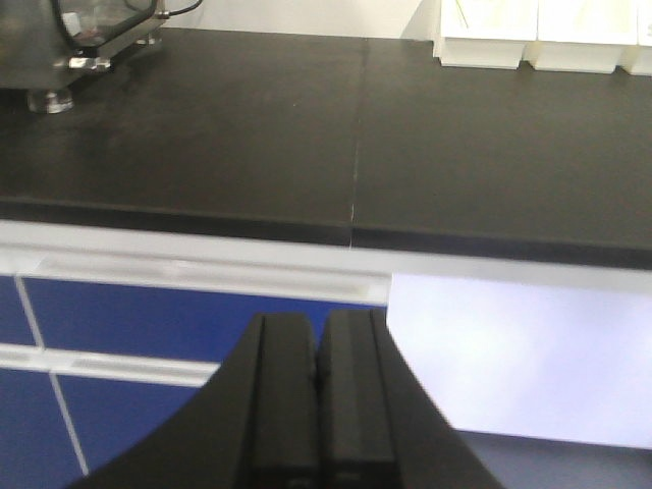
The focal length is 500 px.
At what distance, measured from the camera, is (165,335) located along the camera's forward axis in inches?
22.56

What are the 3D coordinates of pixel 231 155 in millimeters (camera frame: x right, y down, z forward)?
(-94, -77, 563)

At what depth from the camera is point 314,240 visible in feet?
1.51

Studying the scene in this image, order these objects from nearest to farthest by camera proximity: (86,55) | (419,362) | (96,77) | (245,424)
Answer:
(245,424)
(86,55)
(96,77)
(419,362)

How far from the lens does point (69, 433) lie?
0.68 meters

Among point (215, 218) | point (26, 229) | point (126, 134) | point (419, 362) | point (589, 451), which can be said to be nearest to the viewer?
point (215, 218)

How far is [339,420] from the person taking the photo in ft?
0.27

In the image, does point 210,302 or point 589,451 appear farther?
point 589,451

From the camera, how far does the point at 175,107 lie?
683 millimetres

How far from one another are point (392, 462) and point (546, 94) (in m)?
0.81

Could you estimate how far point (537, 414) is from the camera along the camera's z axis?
1072 mm

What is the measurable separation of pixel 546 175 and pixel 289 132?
0.30 meters

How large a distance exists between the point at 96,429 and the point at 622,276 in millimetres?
647

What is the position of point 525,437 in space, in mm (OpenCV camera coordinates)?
(466, 478, 1130)

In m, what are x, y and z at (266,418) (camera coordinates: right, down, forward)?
(-0.008, 0.033, 0.085)

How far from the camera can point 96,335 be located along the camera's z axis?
1.918ft

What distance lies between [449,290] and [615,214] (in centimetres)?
47.3

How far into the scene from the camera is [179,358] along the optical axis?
0.59 metres

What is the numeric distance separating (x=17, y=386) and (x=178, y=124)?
39.3cm

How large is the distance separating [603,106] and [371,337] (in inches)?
30.01

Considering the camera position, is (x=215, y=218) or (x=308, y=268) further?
(x=308, y=268)

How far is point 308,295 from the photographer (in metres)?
0.52

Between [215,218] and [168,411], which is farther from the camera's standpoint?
[168,411]
